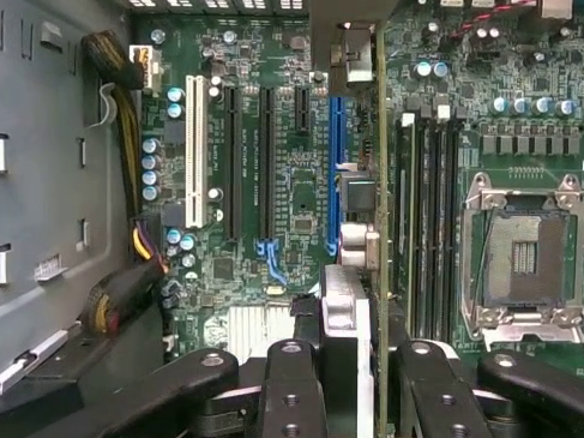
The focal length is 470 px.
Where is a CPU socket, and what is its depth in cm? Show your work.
Location: (528, 281)
Edges: (522, 339), (524, 188)
Size in the image = sqrt((524 - 522)**2 + (339 - 188)**2) = 151 px
Physical size ~ 9.0 cm
Depth = focal length * physical size / size in the image = 470 * 9.0 / 151 = 28.0 cm
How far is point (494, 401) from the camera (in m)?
0.095
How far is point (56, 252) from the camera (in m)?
0.199
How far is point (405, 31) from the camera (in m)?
0.282
